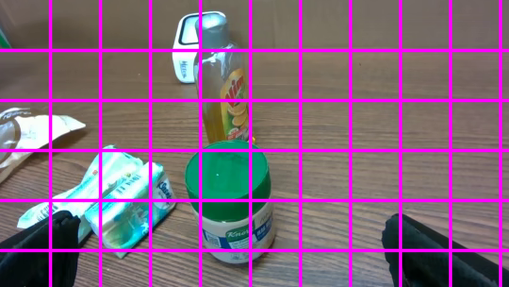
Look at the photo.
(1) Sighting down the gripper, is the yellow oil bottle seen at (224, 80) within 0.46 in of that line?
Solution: no
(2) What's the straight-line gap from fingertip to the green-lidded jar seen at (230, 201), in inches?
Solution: 4.6 in
